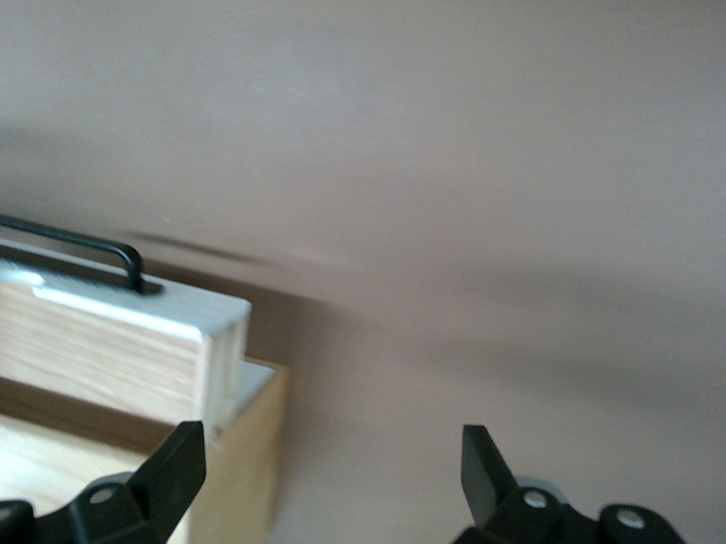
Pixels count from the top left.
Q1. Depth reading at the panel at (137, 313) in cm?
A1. 31.9cm

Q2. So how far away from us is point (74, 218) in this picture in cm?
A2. 51.8cm

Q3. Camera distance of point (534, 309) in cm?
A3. 44.4cm

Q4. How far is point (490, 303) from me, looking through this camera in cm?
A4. 45.1cm

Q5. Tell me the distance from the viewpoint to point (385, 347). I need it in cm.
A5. 48.2cm

